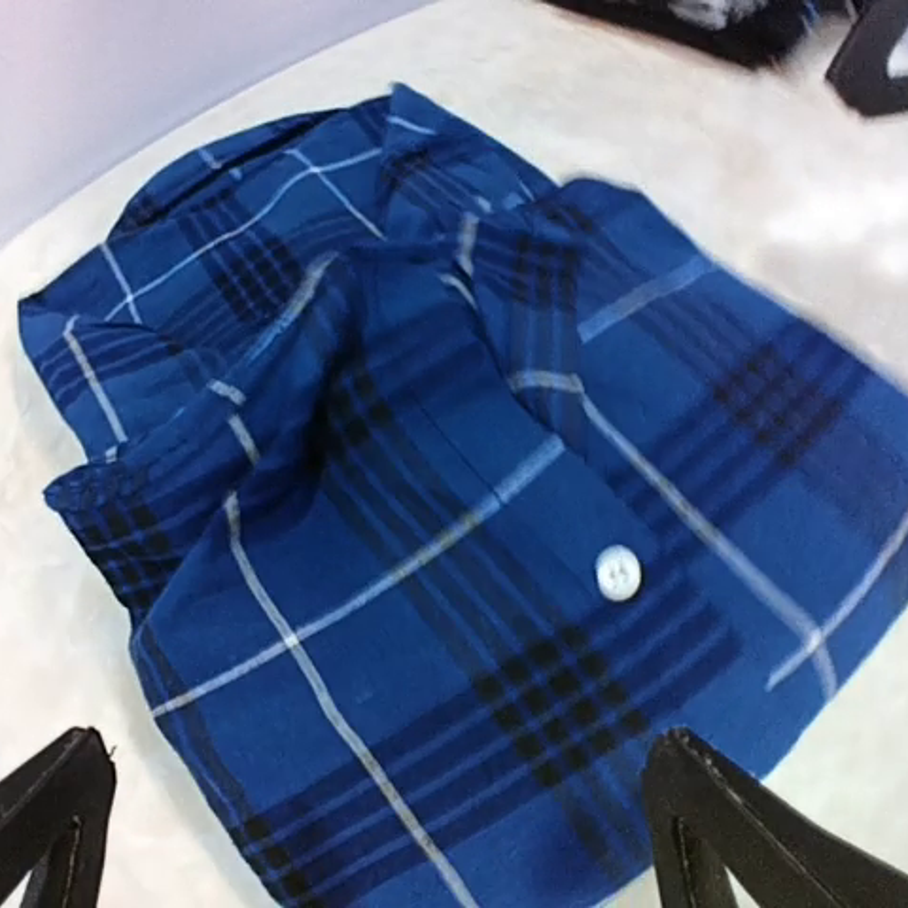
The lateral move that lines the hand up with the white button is 0.067m to the right.
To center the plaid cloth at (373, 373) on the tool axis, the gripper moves 0.001m to the left and 0.022m up.
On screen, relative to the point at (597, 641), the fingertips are lower.
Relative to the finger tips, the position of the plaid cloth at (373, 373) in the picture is higher.
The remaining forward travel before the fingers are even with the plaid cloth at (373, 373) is 0.133m.
